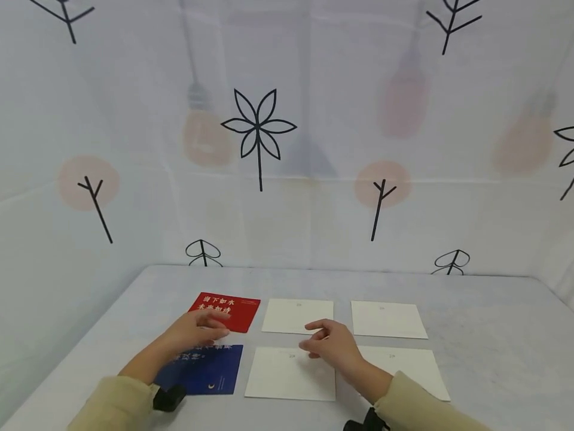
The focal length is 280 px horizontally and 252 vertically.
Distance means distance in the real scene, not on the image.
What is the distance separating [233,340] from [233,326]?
0.034m

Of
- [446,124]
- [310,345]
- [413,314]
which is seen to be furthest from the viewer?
[413,314]

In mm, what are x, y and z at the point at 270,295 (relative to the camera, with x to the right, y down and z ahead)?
(-37, 202, 644)

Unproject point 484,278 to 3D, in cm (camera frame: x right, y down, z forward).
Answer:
(50.1, 17.6, 67.2)

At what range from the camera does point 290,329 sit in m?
0.550

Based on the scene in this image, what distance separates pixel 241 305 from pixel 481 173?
58.4 centimetres

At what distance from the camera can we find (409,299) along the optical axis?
0.612m

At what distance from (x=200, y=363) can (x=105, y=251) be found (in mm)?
345

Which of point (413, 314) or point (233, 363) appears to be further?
point (413, 314)

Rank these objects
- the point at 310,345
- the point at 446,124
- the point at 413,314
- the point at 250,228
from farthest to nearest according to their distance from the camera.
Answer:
1. the point at 250,228
2. the point at 413,314
3. the point at 446,124
4. the point at 310,345

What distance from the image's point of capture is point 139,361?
1.317 feet

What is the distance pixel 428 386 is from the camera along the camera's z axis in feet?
1.446

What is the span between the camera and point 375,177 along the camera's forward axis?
56.6cm

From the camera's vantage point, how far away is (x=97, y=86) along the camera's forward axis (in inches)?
20.56

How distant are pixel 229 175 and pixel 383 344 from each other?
0.482m

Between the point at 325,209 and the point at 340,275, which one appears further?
the point at 340,275

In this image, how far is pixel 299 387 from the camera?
450 millimetres

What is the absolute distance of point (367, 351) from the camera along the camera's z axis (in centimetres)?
50.4

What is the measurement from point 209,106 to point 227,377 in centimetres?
53.0

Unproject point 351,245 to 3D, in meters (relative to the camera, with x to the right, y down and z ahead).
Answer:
(0.158, 0.080, 0.668)

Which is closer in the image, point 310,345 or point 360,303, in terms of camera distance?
point 310,345

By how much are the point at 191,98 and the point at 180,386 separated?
1.730 feet

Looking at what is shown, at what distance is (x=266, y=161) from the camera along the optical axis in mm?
576
